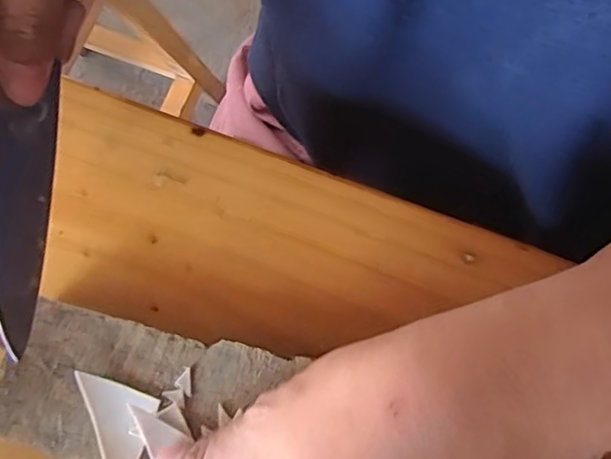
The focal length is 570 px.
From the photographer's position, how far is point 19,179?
0.210 metres

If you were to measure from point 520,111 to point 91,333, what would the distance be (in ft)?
0.577

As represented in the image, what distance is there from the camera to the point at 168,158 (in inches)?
9.73

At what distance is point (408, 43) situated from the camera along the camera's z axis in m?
0.213

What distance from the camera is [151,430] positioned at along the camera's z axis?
0.209 m

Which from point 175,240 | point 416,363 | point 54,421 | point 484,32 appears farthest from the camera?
point 175,240

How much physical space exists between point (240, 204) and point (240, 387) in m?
0.073

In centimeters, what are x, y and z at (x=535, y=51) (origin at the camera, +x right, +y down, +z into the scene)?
(7.3, -5.6, 17.2)

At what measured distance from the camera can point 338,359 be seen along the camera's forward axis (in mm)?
158

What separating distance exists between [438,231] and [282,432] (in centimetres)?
11.4

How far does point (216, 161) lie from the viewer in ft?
0.803

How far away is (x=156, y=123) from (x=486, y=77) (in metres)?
0.140

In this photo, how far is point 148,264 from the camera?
239 mm

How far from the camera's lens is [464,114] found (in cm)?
22.0

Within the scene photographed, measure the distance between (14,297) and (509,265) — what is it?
0.178 metres

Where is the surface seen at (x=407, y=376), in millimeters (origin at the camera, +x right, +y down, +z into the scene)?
(25, 36, 141)

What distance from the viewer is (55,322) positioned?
0.730ft

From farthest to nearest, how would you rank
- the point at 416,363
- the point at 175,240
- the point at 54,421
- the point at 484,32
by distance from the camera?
the point at 175,240
the point at 54,421
the point at 484,32
the point at 416,363

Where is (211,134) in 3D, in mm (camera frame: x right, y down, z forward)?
(-40, -42, 247)

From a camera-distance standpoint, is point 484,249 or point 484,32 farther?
point 484,249

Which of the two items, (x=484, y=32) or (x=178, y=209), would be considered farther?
(x=178, y=209)

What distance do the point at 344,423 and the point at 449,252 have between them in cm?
10.7

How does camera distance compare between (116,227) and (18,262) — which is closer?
(18,262)
